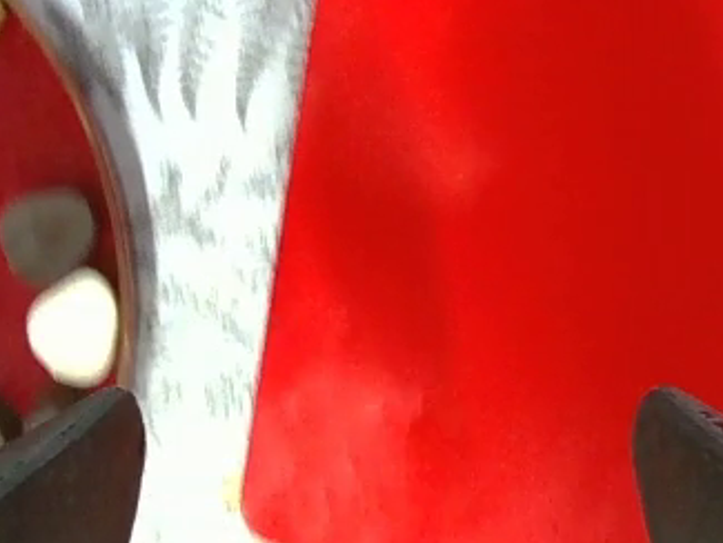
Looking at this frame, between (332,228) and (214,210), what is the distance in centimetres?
8.9

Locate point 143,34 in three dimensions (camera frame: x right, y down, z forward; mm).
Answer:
(-74, -80, 331)

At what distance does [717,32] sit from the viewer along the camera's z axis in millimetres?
229

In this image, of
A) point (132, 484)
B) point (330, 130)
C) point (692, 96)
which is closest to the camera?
point (132, 484)

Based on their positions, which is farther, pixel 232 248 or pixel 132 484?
pixel 232 248

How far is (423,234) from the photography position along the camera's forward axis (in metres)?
0.25

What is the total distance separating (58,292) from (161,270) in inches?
1.38

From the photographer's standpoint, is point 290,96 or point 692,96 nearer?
point 692,96

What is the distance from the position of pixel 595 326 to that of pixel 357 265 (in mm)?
63

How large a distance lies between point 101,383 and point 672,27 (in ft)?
0.71

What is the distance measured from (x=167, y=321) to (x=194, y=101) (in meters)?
0.08

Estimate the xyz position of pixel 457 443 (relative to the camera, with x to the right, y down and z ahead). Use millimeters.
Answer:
(25, 45, 251)

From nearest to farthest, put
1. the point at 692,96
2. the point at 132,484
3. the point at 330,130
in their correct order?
the point at 132,484, the point at 692,96, the point at 330,130

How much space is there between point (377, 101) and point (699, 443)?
151 millimetres

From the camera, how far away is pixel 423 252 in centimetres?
24.9

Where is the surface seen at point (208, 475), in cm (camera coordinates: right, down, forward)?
(-5.4, 7.2, 34.1)

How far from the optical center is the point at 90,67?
0.34m

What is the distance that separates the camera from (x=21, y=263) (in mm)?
324

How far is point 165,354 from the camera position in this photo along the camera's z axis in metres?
0.34

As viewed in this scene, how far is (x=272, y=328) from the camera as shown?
10.24 inches

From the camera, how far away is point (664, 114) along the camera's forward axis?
0.766ft

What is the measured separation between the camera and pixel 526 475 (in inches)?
9.75

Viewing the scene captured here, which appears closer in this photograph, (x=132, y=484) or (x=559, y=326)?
(x=132, y=484)
